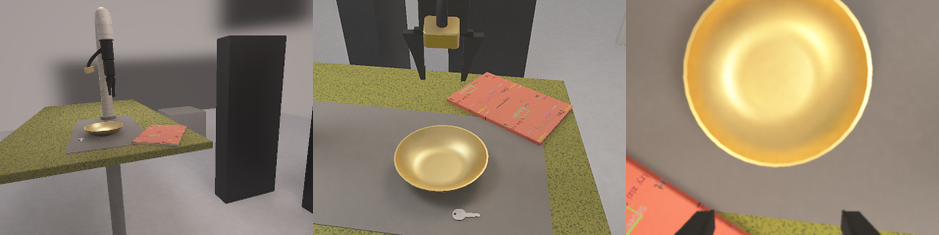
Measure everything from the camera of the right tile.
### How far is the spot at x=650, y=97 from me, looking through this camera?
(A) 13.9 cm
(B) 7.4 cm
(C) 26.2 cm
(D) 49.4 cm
C

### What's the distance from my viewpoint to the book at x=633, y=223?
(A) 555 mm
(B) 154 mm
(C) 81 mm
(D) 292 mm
D

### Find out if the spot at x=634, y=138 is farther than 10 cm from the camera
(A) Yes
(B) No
A

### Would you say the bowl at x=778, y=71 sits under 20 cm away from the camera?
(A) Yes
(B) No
B

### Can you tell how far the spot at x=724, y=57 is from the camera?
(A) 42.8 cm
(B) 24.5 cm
B

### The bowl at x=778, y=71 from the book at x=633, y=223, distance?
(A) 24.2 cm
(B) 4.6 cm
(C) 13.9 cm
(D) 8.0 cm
A

